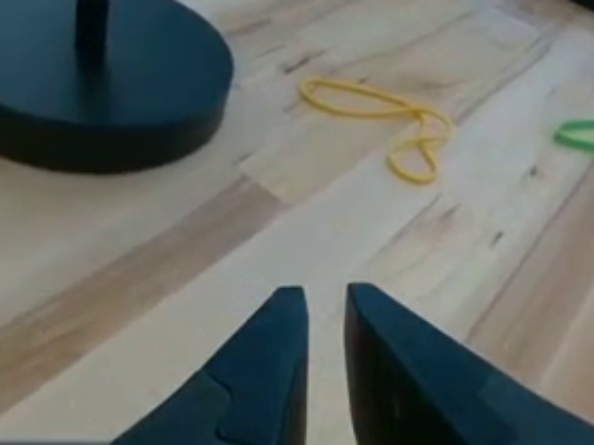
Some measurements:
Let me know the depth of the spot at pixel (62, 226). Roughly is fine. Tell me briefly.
Approximately 29 cm.
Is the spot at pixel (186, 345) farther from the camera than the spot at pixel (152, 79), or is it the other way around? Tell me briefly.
That would be the spot at pixel (152, 79).
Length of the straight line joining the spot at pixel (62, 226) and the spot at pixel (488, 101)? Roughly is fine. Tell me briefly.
It comes to 30 cm.
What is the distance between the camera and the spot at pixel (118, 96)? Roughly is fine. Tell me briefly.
Maybe 32 cm.
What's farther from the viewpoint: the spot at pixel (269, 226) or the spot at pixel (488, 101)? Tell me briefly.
It would be the spot at pixel (488, 101).
